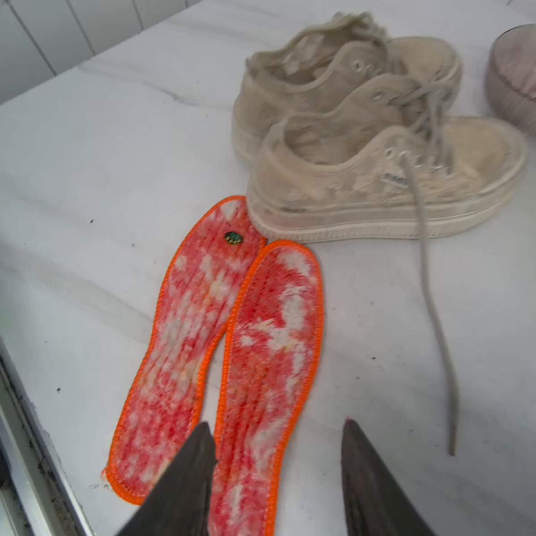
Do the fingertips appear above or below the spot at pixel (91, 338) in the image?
Below

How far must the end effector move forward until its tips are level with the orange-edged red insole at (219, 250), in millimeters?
About 189mm

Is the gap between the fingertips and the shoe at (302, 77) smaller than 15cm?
No

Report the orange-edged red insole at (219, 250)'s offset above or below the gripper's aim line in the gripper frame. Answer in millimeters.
Down by 21mm

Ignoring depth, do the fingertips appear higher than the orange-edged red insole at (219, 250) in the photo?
No

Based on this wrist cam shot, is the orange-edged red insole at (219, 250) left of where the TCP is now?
Yes

